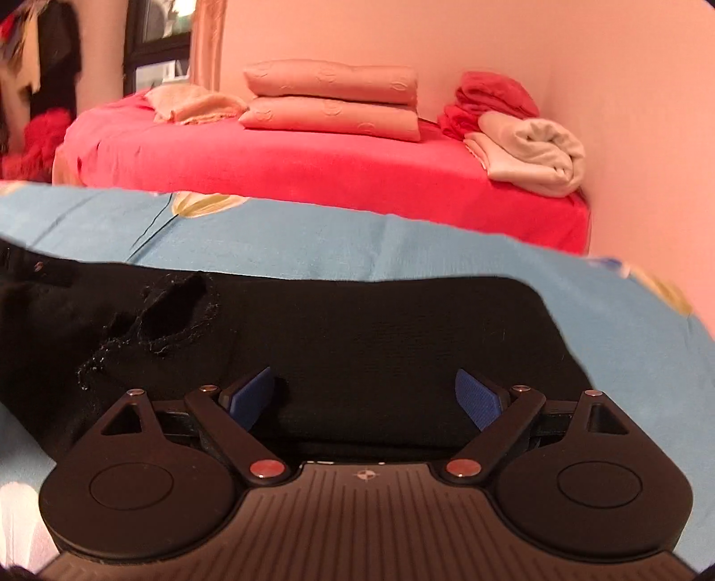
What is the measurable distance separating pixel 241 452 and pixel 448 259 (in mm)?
254

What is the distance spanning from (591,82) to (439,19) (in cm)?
63.8

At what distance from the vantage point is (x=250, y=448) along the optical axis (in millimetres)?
63

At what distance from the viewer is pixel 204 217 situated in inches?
12.28

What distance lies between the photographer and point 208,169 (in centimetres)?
75.4

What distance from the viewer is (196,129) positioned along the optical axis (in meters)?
0.824

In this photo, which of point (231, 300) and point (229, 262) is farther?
point (229, 262)

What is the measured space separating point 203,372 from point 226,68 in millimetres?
1589

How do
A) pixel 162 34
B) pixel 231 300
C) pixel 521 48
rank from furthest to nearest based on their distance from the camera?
pixel 162 34 → pixel 521 48 → pixel 231 300

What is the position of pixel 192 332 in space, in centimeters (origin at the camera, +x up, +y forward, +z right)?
(-2.1, 14.3, -8.0)

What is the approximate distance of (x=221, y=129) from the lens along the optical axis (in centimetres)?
81.7

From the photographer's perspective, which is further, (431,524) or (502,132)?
(502,132)

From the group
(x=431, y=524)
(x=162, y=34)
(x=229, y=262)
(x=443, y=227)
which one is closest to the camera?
(x=431, y=524)

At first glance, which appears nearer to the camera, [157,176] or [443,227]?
[443,227]

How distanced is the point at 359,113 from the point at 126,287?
2.550ft

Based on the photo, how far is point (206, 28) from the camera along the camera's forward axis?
105.8 centimetres

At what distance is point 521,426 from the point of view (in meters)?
0.069

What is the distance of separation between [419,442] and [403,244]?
21.2 centimetres

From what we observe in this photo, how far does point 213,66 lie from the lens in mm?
1183

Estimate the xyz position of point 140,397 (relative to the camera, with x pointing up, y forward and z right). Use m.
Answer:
(-0.031, 0.076, -0.063)

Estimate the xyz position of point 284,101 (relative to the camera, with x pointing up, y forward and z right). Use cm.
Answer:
(49.9, 77.6, -20.8)

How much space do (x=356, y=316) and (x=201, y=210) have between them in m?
0.259

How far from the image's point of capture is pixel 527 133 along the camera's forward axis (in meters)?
0.607
